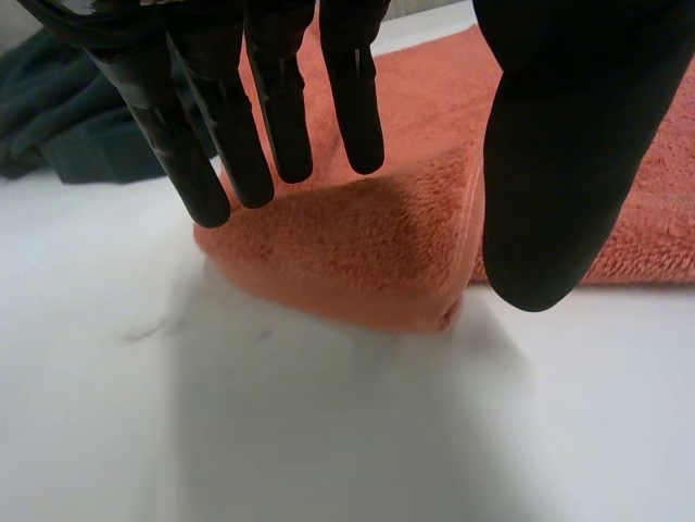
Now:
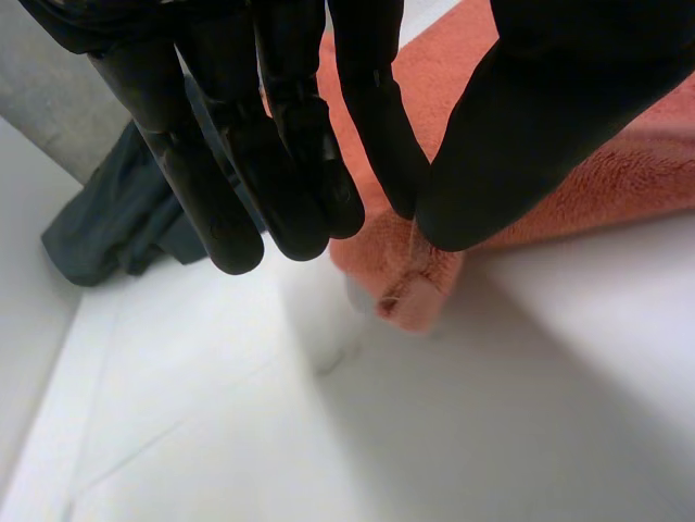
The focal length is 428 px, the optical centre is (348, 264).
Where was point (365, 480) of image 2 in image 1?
[100, 477]
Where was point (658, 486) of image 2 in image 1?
out of view
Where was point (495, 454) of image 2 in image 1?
[255, 490]
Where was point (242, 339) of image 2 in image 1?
[72, 278]
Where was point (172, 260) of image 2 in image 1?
[53, 174]
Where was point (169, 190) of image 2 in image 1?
[73, 95]
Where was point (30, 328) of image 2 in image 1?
out of view
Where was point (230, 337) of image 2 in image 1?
[61, 271]
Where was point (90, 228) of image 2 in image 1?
out of view
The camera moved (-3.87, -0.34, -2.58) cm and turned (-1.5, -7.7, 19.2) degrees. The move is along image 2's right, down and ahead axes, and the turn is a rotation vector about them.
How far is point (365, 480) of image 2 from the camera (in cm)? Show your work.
In image 1: (100, 477)
Lens distortion: small
Without the rotation = (100, 477) rotated by (1.5, 7.7, -19.2) degrees = (248, 508)
Parallax in x = 248 - 365 = -117 px
Pixels from centre = 248 - 348 = -100 px
Depth = (focal length * move right - pixels from centre * move ahead) / parallax = (428 * (-3.87) - (-100) * (-2.58)) / (-117) = (-1656.36 - 258) / (-117) = -1914.36 / (-117) = 16.4 cm
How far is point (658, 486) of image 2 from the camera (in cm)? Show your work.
In image 1: out of view, so can't triangulate
Depth: about 11.9 cm
